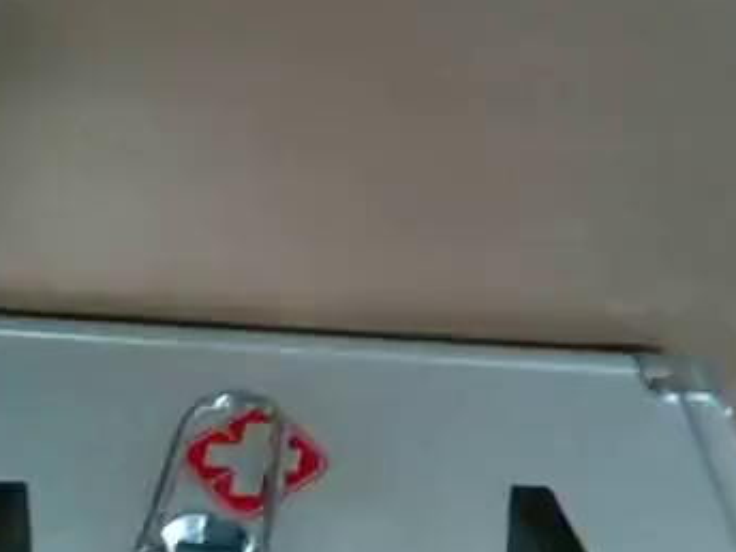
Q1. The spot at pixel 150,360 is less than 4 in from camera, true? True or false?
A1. False.

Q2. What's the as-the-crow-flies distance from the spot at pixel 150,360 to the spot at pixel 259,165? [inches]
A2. About 2.5 in.

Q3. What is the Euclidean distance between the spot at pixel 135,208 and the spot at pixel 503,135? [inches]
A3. About 4.0 in.

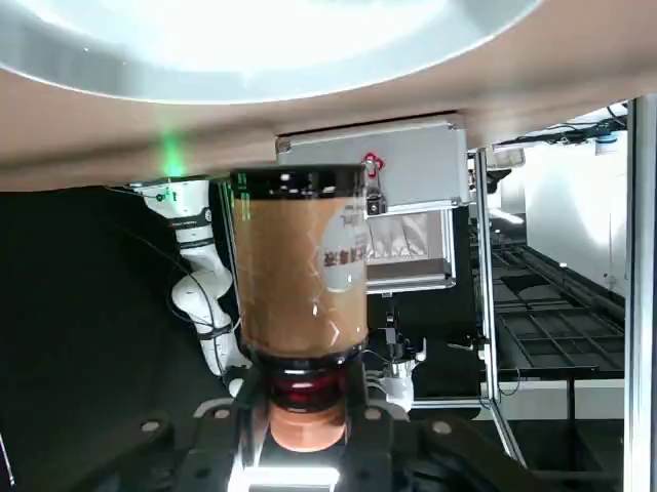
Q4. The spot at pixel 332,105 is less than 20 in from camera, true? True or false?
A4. True.

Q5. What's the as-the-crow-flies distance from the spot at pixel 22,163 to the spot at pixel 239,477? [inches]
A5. About 21.7 in.

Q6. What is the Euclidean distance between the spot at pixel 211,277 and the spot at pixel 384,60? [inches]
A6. About 44.5 in.

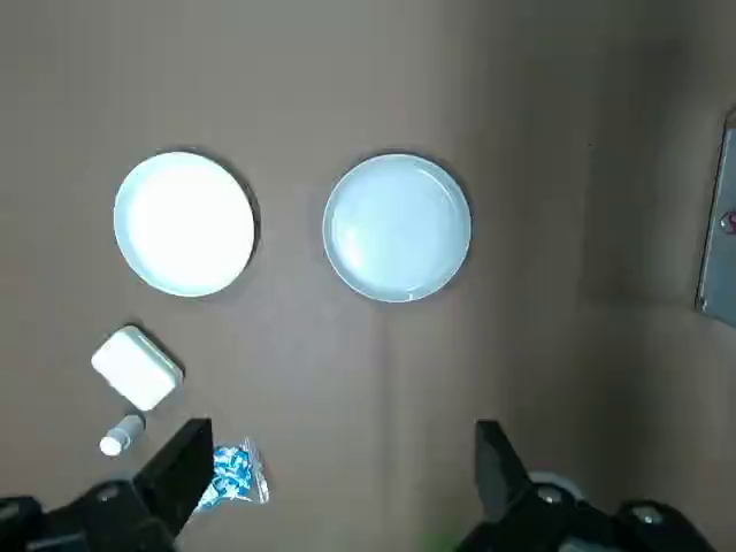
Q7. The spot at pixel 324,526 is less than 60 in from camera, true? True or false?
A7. True.

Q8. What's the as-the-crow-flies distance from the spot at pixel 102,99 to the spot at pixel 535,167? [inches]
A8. About 21.5 in.

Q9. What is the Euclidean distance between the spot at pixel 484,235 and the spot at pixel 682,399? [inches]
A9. About 14.2 in.

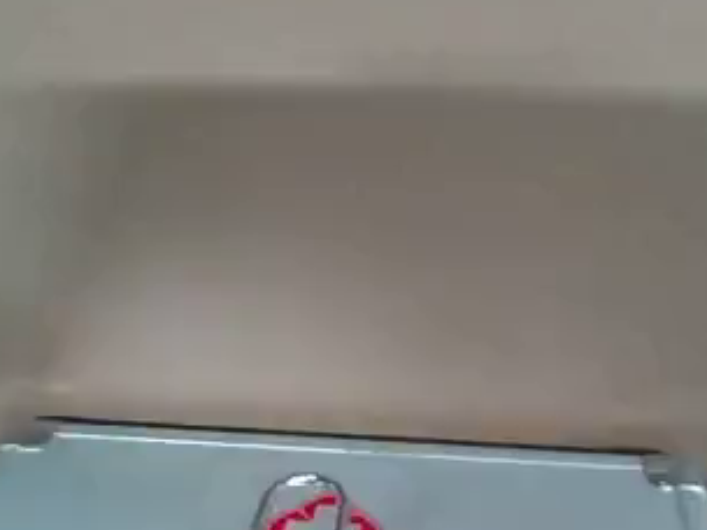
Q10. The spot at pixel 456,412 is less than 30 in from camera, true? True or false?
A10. True.

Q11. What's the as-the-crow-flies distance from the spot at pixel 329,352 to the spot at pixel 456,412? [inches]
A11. About 1.9 in.

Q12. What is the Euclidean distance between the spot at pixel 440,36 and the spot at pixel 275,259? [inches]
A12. About 3.3 in.

